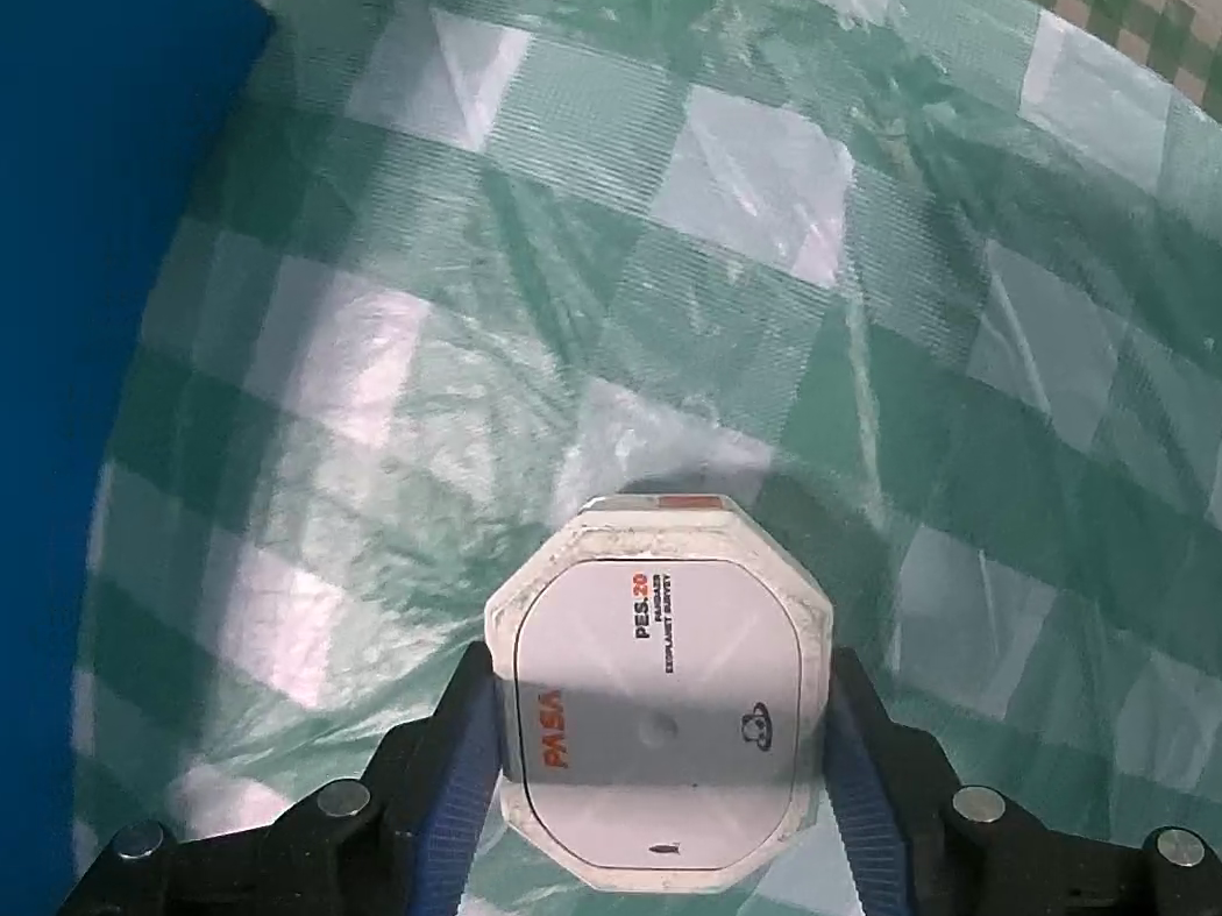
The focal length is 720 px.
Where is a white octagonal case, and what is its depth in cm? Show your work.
Pixel: (660, 647)
Endpoints: (501, 693), (826, 693)
Size in pixels = 826 - 501 = 325 px
True size ≈ 5.0 cm
Distance = focal length * true size / size in pixels = 720 * 5.0 / 325 = 11.1 cm
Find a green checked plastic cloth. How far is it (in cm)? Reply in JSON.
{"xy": [608, 169], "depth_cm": 12.2}
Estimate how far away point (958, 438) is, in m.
0.12
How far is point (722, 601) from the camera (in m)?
0.10
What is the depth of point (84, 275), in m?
0.11
